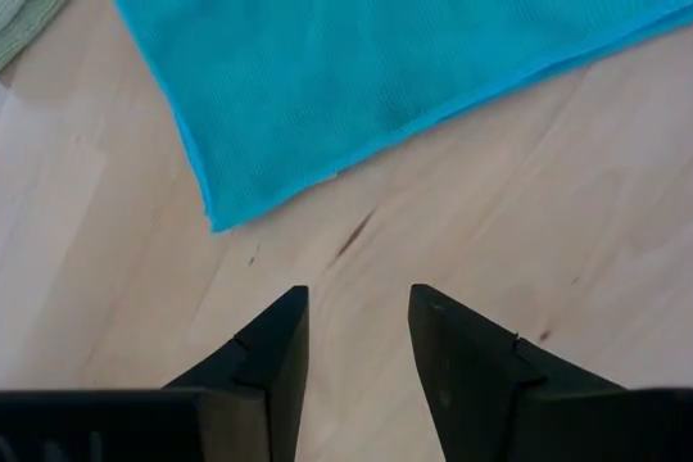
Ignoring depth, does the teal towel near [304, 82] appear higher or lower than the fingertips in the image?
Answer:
Higher.
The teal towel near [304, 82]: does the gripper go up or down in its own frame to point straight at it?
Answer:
Up.
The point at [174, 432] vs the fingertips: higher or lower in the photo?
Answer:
Lower.
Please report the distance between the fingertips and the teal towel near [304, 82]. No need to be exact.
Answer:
12 centimetres.
